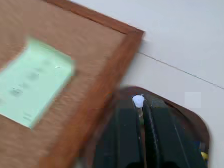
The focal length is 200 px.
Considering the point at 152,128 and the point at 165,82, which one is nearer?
the point at 152,128

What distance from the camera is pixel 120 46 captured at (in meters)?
0.211

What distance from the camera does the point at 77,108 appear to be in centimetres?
15.7

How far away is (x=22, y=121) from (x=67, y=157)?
0.042 metres

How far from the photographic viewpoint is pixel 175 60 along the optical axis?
230mm

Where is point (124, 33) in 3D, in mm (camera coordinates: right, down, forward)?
(14, -58, 228)

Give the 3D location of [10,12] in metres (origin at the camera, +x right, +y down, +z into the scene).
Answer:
(-0.110, -0.077, 0.215)

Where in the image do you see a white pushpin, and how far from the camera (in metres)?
(137, 99), 0.092 metres

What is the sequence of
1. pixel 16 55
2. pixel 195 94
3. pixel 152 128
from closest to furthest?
pixel 152 128 → pixel 16 55 → pixel 195 94

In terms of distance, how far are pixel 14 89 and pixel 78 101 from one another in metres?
0.050

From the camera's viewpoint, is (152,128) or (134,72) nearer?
(152,128)

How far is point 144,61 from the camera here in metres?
0.218

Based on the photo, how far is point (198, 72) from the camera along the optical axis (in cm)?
22.6

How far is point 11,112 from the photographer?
0.144 m

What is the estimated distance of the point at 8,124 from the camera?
0.138 m

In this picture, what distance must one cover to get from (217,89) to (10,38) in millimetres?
219

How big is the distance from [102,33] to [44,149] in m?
0.139

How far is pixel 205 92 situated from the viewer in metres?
0.208
